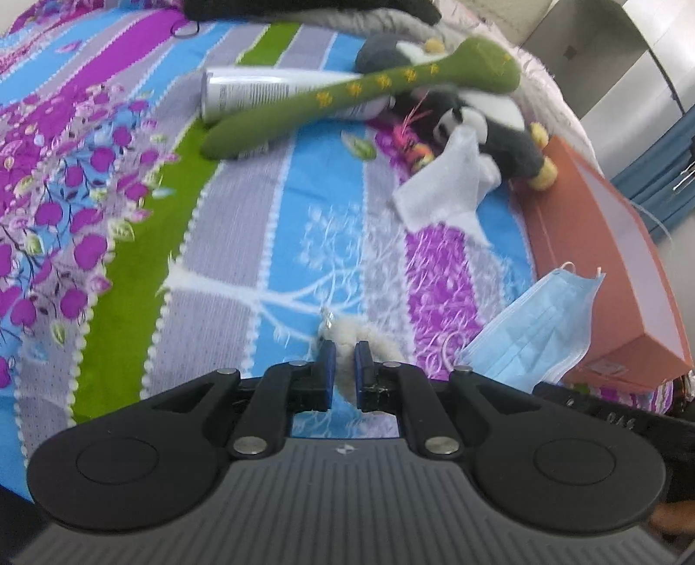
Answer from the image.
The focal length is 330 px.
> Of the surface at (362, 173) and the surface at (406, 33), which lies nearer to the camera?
The closer one is the surface at (362, 173).
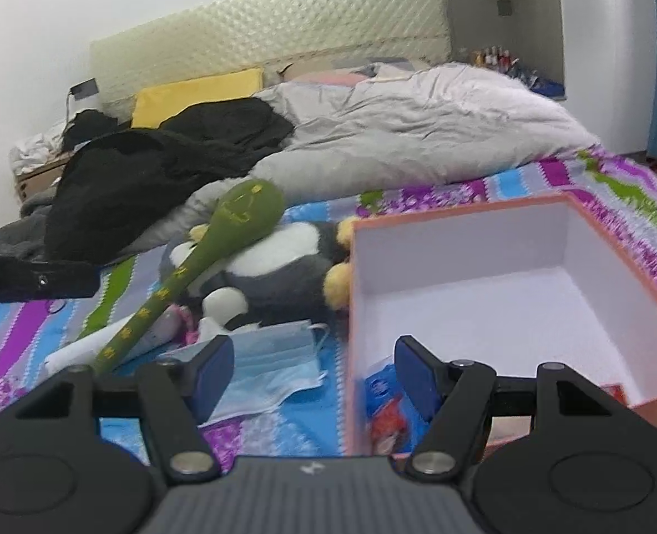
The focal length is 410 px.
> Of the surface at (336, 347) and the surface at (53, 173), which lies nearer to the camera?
The closer one is the surface at (336, 347).
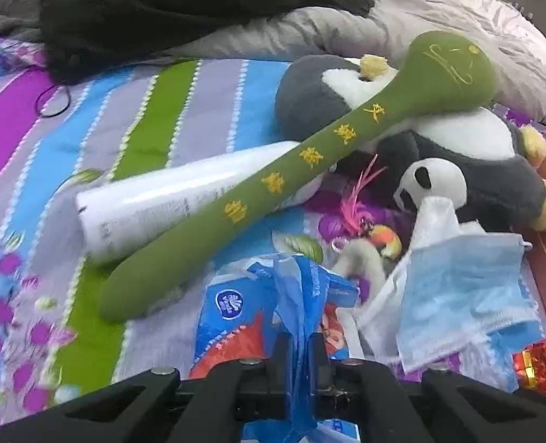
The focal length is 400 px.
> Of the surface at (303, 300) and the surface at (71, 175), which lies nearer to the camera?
The closer one is the surface at (303, 300).
